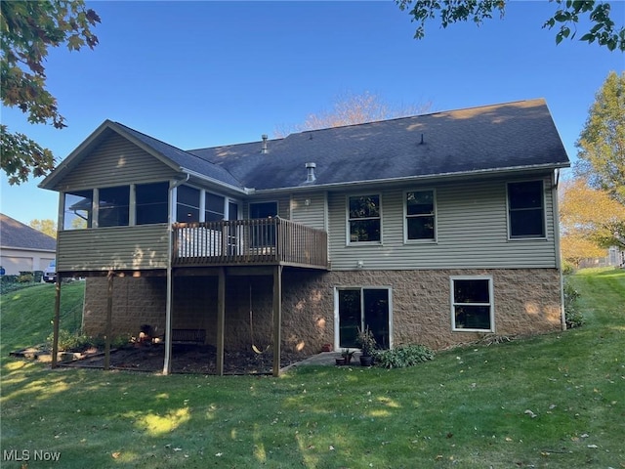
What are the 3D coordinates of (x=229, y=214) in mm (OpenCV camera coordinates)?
(-2625, -629, 13719)

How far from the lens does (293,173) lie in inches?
555

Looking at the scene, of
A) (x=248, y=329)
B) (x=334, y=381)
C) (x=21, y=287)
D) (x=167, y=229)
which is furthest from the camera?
(x=21, y=287)

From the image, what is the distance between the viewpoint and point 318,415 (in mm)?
6875

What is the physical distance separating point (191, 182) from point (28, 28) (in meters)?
7.20

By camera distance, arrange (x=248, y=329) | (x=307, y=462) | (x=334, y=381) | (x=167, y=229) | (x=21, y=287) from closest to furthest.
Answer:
(x=307, y=462) < (x=334, y=381) < (x=167, y=229) < (x=248, y=329) < (x=21, y=287)

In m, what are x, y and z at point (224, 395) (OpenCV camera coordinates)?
(-1.71, 3.10, 8.43)

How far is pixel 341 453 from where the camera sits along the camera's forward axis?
5395 millimetres

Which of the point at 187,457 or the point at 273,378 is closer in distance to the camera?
the point at 187,457

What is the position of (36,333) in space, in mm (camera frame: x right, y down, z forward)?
(-10265, 3688, 16234)

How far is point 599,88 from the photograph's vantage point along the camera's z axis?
72.3ft

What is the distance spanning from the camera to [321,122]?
34750 mm

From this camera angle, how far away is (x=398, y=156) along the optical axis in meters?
13.1

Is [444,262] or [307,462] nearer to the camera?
[307,462]

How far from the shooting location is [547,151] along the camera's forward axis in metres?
10.8

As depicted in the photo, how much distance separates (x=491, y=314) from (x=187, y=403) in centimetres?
772

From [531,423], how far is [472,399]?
1.25m

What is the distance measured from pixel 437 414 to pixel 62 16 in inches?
291

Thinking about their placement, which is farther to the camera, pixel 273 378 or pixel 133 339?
pixel 133 339

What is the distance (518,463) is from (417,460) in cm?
110

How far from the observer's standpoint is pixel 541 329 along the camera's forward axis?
10766 mm

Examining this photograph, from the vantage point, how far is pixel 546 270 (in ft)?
35.5

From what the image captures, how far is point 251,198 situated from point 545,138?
8665 millimetres
